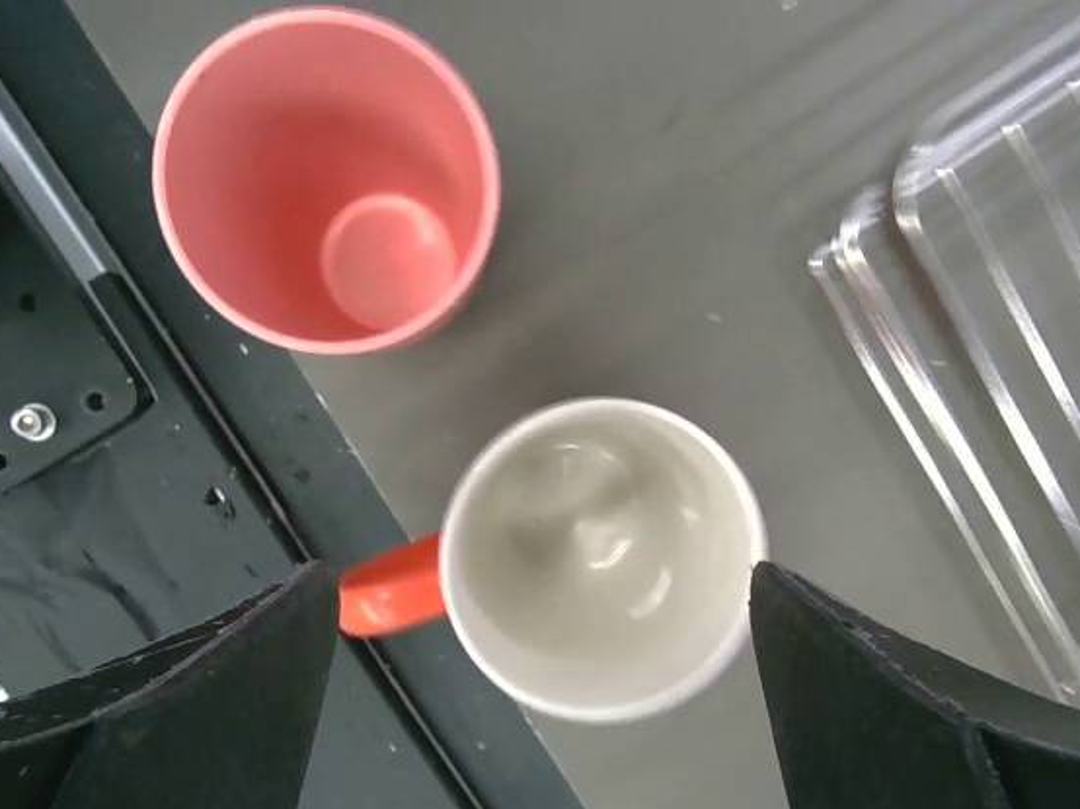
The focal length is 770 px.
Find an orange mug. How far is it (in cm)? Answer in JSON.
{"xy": [595, 550], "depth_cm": 29.4}
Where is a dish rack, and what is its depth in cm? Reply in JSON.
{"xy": [1002, 283], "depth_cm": 29.6}
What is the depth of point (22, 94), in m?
0.269
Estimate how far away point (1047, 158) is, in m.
0.293
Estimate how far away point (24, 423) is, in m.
0.263
